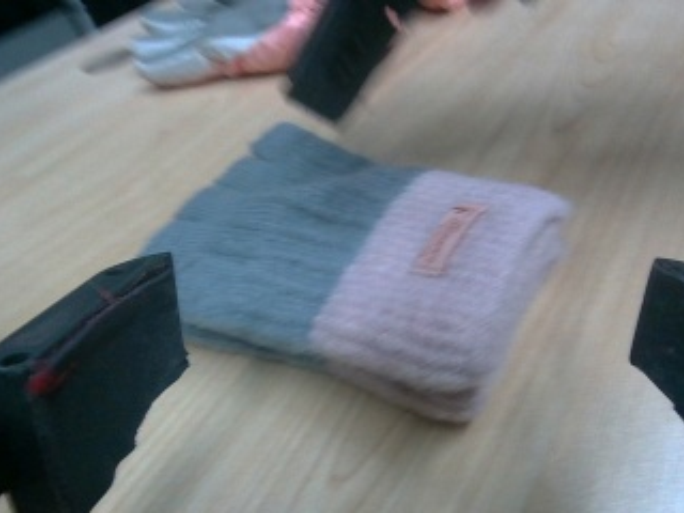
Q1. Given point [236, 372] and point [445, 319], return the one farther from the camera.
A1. Point [236, 372] is deeper.

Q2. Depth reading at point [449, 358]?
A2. 12.9 centimeters or so.

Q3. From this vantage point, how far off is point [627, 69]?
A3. About 25.4 centimeters.

